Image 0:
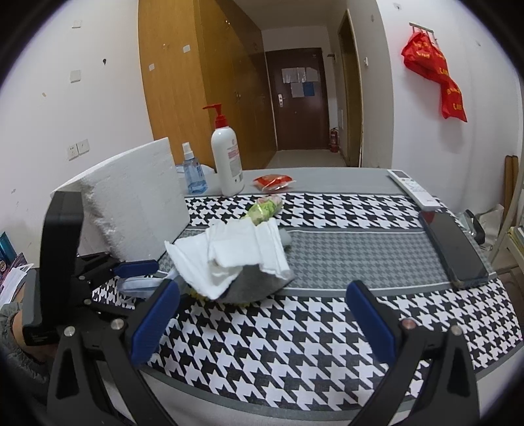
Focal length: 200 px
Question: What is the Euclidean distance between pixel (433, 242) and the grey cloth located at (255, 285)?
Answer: 0.258 meters.

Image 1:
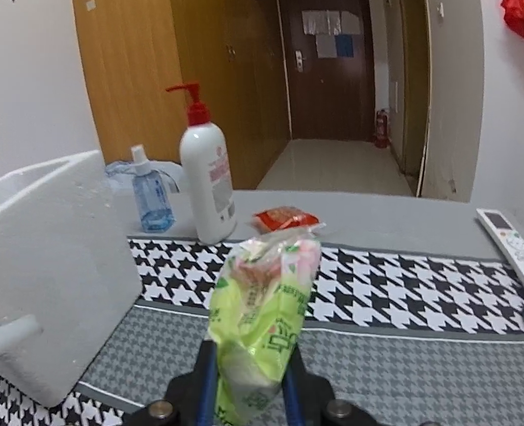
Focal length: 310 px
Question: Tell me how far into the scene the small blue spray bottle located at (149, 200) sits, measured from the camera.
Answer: 0.423 meters.

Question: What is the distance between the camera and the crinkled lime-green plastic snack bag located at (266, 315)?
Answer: 0.107 meters.

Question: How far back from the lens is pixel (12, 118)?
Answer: 0.995 meters.

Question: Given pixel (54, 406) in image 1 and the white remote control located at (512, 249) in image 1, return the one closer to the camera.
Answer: Pixel (54, 406) in image 1.

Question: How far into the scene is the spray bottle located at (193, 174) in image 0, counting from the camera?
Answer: 0.453 meters.

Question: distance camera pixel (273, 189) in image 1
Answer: 2.494 meters.

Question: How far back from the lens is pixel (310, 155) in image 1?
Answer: 3.199 meters.

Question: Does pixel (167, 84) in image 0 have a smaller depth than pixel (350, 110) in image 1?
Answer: Yes.

